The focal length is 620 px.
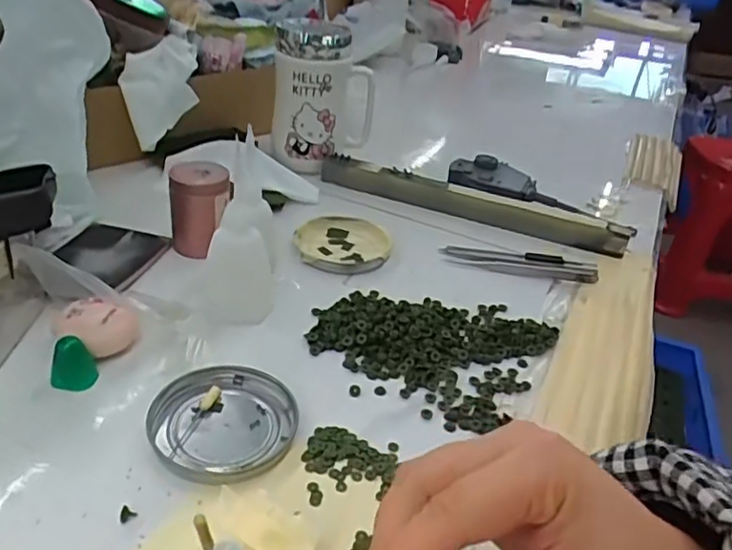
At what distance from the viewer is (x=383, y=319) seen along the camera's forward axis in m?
0.426

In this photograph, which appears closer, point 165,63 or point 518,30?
point 165,63

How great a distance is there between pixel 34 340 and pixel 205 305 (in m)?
0.105

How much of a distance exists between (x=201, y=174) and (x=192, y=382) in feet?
0.561

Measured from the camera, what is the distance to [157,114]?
59.7 centimetres

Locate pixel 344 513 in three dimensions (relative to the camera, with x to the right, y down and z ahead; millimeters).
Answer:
(-11, 119, 311)

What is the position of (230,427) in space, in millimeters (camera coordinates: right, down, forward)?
(-75, 85, 347)

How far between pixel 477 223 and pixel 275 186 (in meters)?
0.196

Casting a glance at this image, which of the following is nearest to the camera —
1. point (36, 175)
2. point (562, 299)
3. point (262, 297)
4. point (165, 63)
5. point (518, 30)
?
point (36, 175)

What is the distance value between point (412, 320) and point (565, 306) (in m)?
0.142

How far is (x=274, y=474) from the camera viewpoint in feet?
1.062

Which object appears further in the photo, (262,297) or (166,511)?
(262,297)

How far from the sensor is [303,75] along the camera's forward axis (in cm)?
59.1

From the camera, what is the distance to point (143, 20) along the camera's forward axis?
61.2 centimetres

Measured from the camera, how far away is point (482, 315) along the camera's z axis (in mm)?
468

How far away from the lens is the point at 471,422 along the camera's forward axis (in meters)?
0.370

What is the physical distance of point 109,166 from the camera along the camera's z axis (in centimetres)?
62.1

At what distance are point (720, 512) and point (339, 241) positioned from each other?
1.210ft

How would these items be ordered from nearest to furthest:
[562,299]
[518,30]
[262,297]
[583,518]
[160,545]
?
[583,518]
[160,545]
[262,297]
[562,299]
[518,30]

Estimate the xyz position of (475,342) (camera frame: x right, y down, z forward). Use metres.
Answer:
(0.076, 0.047, 0.432)

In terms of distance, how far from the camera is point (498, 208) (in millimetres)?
583

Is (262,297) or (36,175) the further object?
(262,297)

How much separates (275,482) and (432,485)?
4.94 inches
